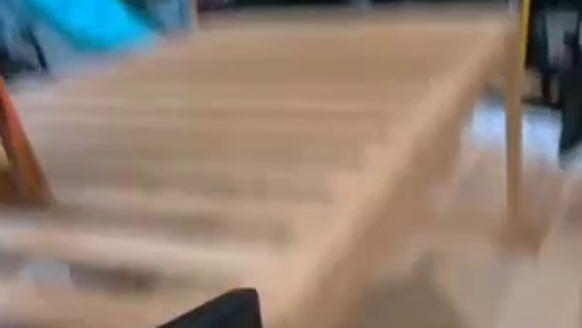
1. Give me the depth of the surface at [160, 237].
Relative to the camera, the surface at [160, 237] sits at a depth of 18.9 cm.
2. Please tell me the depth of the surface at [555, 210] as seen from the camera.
The depth of the surface at [555, 210] is 50.6 cm.
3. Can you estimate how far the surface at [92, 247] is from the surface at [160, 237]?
The estimated distance from the surface at [92, 247] to the surface at [160, 237] is 1.9 cm.
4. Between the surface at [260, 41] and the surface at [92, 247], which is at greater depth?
Between the surface at [260, 41] and the surface at [92, 247], the more distant from the lens is the surface at [260, 41].
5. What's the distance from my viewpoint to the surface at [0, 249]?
Looking through the camera, the surface at [0, 249] is about 20.0 cm away.
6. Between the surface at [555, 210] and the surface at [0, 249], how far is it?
The Euclidean distance from the surface at [0, 249] to the surface at [555, 210] measures 43.6 cm.
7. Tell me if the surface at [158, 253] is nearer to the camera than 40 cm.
yes
